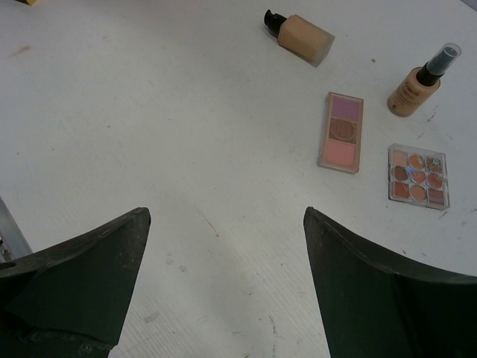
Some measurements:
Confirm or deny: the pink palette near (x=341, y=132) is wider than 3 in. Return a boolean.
false
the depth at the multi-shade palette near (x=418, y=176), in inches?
about 13.5 in
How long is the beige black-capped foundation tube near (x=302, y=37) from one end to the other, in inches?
about 4.0 in
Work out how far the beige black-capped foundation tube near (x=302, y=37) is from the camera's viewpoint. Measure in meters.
about 0.382 m
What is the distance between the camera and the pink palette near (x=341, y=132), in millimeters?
about 354 mm
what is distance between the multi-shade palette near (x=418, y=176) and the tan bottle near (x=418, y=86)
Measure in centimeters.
about 10.4 cm
